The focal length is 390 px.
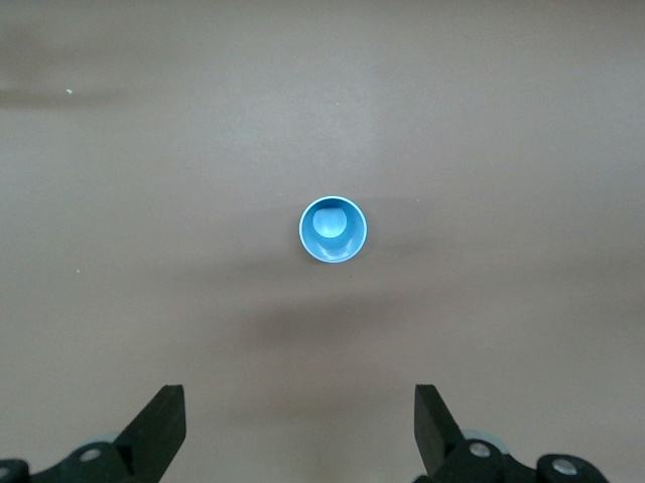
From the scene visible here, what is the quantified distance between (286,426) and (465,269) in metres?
0.371

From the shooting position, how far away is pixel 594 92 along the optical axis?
54.2 cm

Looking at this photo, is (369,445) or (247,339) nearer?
(247,339)

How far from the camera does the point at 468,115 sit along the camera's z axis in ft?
1.777

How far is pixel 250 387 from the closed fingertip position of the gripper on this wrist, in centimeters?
47.8

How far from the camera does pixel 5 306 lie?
1.857 feet

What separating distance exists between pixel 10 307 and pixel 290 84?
1.701 feet

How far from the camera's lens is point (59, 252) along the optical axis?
555 mm

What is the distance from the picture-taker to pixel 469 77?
0.533m

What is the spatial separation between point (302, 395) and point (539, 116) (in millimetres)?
540

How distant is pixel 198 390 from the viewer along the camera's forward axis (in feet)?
1.971

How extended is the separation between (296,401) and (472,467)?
21.80 inches

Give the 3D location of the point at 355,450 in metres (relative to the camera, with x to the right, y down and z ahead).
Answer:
(0.048, 0.332, 0.629)

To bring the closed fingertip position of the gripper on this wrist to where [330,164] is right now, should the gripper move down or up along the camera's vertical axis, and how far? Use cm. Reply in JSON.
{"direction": "up", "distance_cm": 17.6}

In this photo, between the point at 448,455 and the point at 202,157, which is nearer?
the point at 448,455

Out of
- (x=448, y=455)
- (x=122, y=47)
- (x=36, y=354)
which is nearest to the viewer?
(x=448, y=455)

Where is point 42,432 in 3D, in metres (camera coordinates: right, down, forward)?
(-0.440, 0.290, 0.603)

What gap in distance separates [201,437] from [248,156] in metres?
0.444

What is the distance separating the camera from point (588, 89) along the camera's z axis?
54.1 cm

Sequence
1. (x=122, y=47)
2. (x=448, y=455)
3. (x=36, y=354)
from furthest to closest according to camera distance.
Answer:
(x=36, y=354)
(x=122, y=47)
(x=448, y=455)

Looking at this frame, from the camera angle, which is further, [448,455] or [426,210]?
[426,210]

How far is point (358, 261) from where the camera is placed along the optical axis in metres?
0.574

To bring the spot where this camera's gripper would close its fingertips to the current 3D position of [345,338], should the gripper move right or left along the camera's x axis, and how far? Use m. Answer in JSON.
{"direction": "right", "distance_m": 0.040}

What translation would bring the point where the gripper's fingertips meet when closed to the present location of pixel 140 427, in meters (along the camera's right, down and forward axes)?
(-0.046, -0.007, -0.046)

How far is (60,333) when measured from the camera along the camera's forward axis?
57.6cm

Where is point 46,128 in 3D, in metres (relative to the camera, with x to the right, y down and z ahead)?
(-0.378, -0.160, 0.525)

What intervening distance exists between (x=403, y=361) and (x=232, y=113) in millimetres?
444
